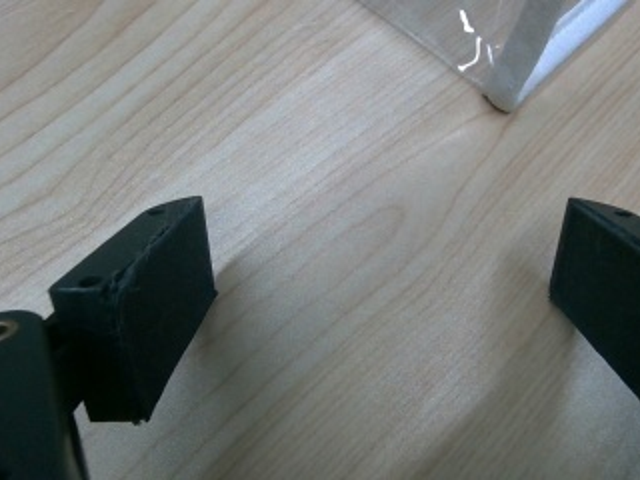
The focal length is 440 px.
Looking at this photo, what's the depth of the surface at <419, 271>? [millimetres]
Approx. 104 mm

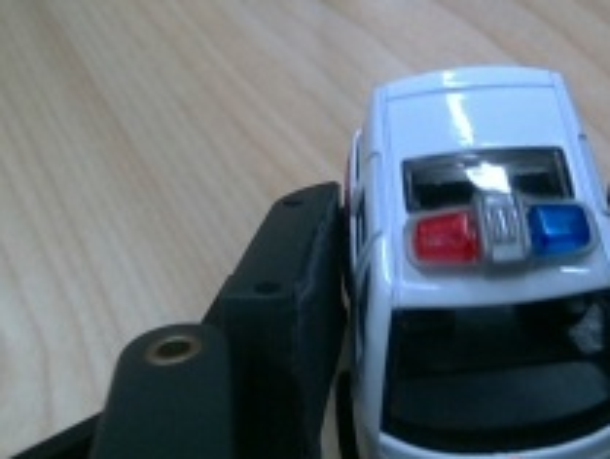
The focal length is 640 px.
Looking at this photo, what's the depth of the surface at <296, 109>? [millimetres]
Approx. 138 mm

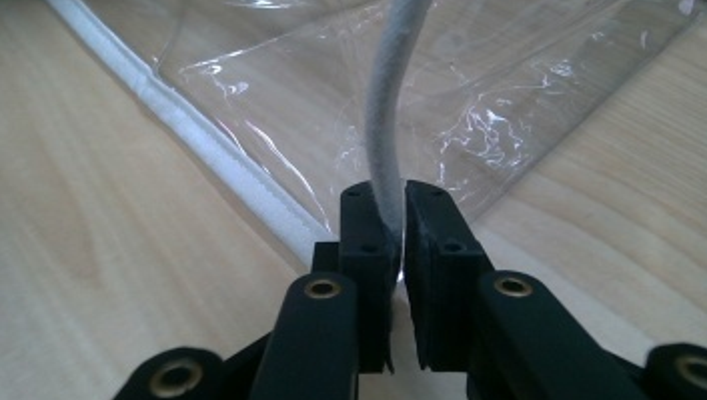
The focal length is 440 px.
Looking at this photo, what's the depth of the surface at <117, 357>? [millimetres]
Approx. 104 mm

